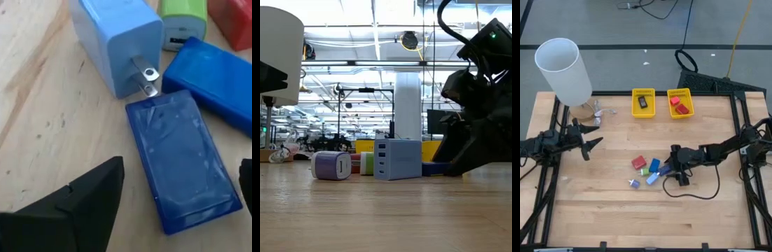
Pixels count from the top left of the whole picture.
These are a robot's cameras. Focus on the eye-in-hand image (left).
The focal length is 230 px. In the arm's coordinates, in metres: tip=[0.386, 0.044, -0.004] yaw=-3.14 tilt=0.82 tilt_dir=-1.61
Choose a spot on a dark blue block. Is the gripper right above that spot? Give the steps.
Dark blue block: at (182, 158)
Spot straight below the gripper: (179, 165)
Offset right in the picture ≈ -0.001 m
Offset up in the picture ≈ 0.000 m
Picture right, in the arm's axes = (cos(yaw), sin(yaw)) = (cos(-3.14), sin(-3.14)) = (-1.000, -0.002)
Picture up, in the arm's axes = (-sin(yaw), cos(yaw)) = (0.002, -1.000)
Move = offset right * picture right + offset up * picture up = -0.001 * (-1.000, -0.002) + 0.000 * (0.002, -1.000) = (0.001, 0.000) m
New position = tip + move = (0.386, 0.044) + (0.001, 0.000) = (0.387, 0.044) m
Distance to move = sqrt(0.001^2 + 0.000^2) = 0.001 m
Lined up (within 0.02 m)? 0.001 < 0.02, so yes
